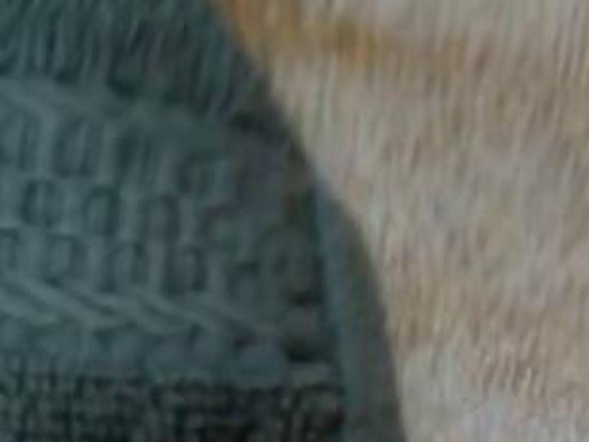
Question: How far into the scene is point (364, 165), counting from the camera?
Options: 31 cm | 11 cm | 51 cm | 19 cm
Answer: 19 cm

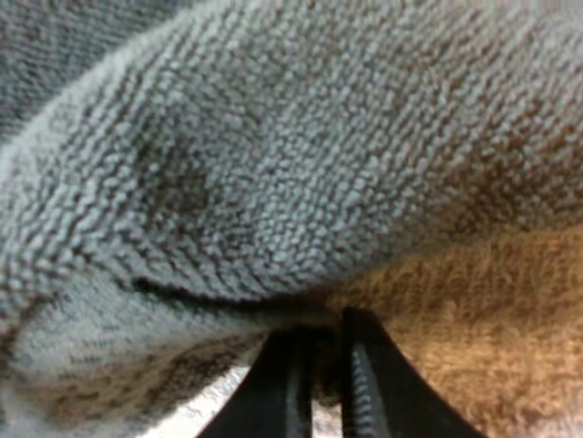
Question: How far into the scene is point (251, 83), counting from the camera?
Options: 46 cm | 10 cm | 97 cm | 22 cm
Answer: 10 cm

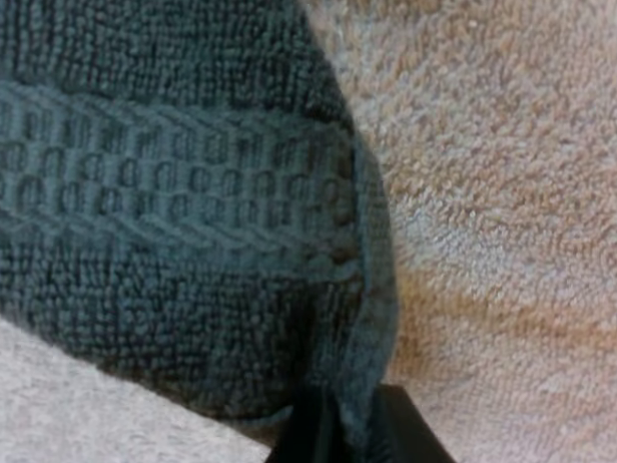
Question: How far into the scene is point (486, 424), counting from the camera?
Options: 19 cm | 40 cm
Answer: 19 cm

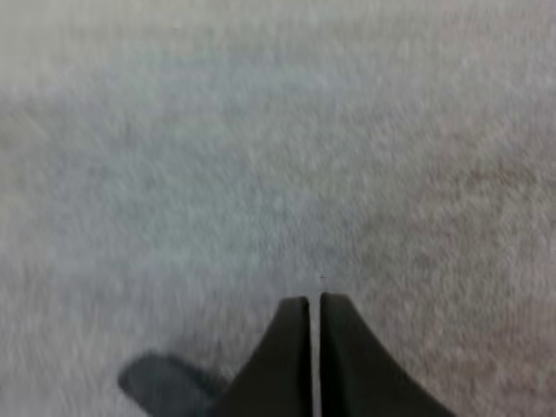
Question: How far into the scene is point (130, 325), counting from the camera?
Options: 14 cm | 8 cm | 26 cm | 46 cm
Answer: 26 cm

